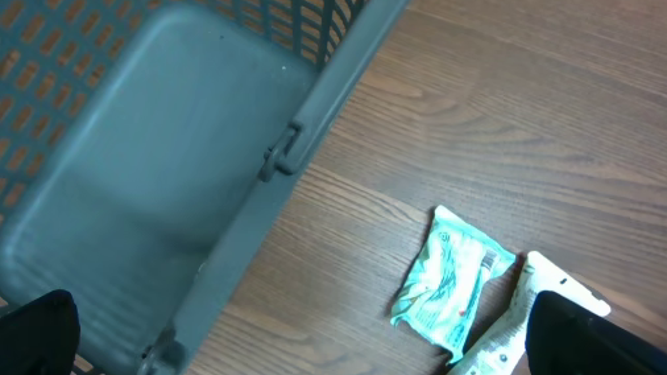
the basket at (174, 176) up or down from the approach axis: down
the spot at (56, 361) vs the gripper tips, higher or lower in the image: lower
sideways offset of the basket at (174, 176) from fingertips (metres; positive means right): -0.127
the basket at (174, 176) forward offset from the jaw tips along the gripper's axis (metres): 0.331
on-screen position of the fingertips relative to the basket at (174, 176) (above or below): below
